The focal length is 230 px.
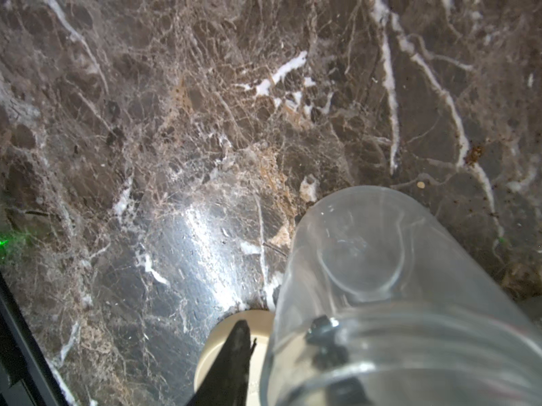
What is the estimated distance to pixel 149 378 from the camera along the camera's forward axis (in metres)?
0.179

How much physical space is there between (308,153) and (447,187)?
0.095m

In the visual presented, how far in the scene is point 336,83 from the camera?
0.469ft

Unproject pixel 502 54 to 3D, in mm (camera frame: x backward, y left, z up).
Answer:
(-133, -144, 85)

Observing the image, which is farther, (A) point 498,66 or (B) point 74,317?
(B) point 74,317

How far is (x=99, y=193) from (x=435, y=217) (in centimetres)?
23.1

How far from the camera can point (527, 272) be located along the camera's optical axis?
0.147m

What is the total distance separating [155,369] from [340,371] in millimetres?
171

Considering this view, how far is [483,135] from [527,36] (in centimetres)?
5.9

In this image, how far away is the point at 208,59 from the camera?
148 millimetres

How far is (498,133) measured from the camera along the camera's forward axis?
0.139 m

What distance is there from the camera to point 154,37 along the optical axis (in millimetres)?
149

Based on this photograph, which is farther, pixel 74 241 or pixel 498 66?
pixel 74 241

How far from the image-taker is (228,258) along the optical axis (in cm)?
16.2

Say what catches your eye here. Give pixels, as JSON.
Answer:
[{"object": "lid", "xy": [213, 351]}]

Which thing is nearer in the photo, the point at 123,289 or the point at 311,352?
the point at 311,352

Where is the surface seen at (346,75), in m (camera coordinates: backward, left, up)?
(-0.142, -0.049, 0.075)

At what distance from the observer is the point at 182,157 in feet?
0.514
